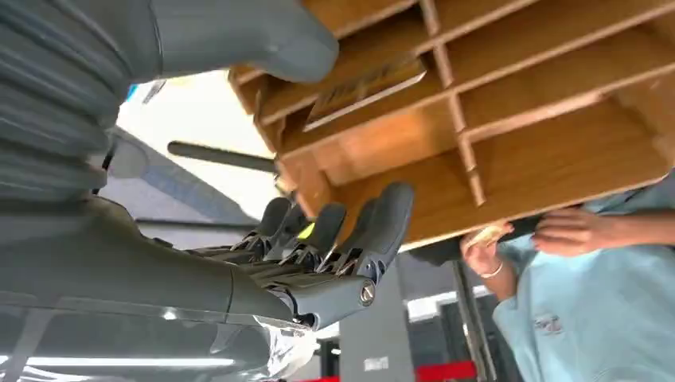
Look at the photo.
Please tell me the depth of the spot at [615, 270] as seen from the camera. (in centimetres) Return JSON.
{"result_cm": 62.4}
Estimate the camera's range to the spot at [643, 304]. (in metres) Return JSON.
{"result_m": 0.578}
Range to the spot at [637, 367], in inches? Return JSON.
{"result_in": 22.0}
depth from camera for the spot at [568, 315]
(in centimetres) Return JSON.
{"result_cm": 66.0}
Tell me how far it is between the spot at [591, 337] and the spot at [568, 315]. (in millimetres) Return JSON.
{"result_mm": 52}
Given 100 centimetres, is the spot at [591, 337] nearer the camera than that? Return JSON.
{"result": true}
